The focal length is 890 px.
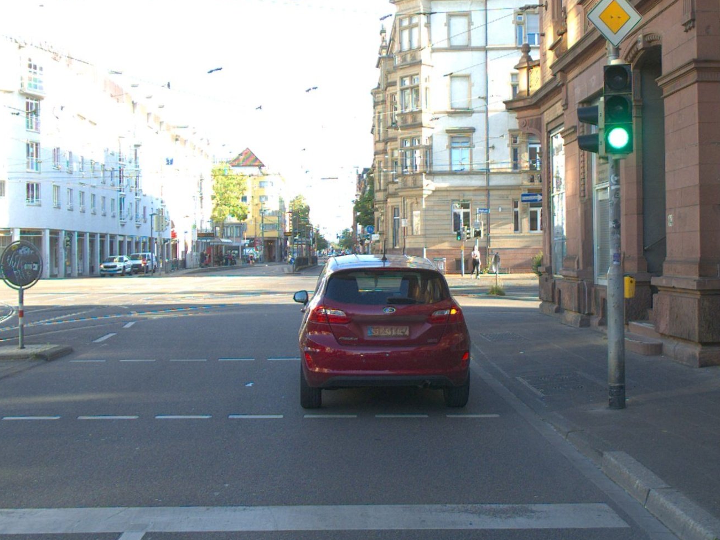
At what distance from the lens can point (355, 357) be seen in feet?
26.6

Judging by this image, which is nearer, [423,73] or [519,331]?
[519,331]

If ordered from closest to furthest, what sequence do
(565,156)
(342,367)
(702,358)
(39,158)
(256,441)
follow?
(256,441) < (342,367) < (702,358) < (565,156) < (39,158)

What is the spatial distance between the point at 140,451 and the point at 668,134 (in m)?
7.92

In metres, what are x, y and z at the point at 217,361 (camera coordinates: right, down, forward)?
(-1.99, 1.22, 12.69)

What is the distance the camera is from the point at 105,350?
46.0 ft

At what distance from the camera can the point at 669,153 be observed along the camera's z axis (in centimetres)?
1156

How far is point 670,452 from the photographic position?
6.41m

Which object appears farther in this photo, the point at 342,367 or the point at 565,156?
the point at 565,156

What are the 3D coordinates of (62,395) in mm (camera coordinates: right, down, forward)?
(-3171, 1281, 9786)

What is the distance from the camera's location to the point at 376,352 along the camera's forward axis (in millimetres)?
8135

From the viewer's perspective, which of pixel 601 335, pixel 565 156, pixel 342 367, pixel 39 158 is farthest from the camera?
pixel 39 158

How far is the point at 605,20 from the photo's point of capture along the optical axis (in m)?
8.44

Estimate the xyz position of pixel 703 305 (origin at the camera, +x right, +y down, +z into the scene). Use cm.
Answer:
(410, 41, 1048)

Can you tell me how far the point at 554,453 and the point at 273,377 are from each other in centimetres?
485

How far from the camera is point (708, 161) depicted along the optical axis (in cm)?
1057

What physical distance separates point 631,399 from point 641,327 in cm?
409

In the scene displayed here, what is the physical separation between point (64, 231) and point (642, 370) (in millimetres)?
64466

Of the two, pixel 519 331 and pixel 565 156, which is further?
pixel 565 156

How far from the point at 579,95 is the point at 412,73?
43.7 m

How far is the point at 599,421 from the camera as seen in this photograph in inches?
312

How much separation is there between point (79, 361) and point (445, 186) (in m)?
47.5

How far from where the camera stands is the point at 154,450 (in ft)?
23.3
